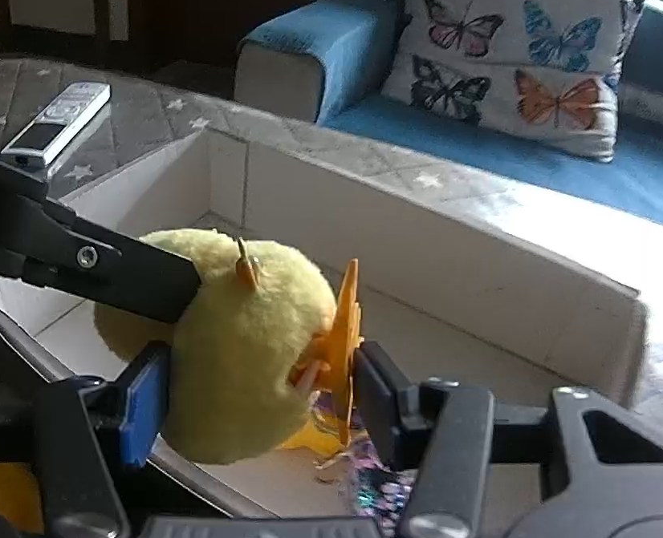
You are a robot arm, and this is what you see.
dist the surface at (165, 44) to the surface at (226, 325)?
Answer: ~2.58m
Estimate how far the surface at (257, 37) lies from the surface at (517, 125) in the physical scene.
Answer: ~0.66m
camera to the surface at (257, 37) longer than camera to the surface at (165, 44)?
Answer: Nope
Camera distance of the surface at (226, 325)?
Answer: ~0.14m
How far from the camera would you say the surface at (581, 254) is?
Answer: ~0.43m
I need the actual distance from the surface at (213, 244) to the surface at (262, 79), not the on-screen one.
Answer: ~1.16m
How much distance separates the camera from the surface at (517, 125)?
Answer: ~1.38m
